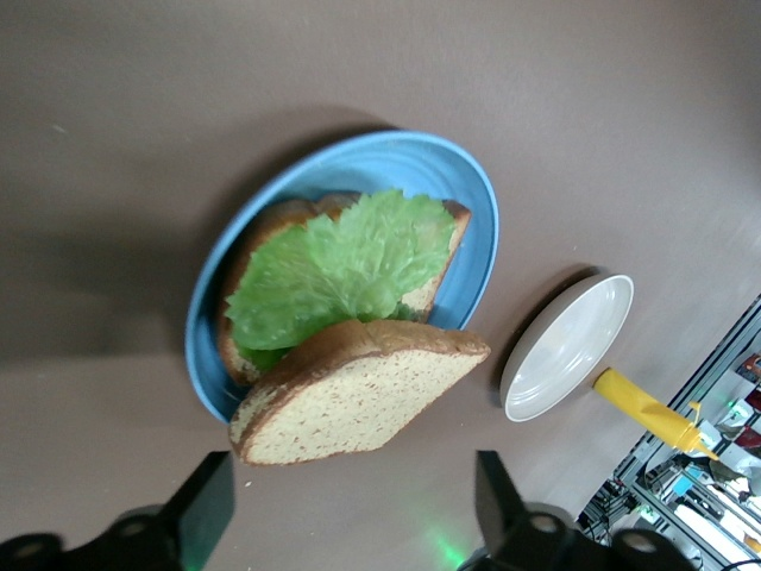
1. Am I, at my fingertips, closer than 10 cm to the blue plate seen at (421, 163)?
no
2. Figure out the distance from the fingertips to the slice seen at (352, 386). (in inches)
approx 2.4 in
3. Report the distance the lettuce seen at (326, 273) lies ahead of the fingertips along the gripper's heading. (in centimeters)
4.5 cm along the approach axis.
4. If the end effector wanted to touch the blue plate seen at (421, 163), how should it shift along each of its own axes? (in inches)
Move 1.2 in to the right, 4.8 in up and 3.7 in forward.
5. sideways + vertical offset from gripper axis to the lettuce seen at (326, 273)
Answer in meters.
The alignment correction needed for the lettuce seen at (326, 273) in the tool frame is 0.015 m to the left and 0.066 m up.
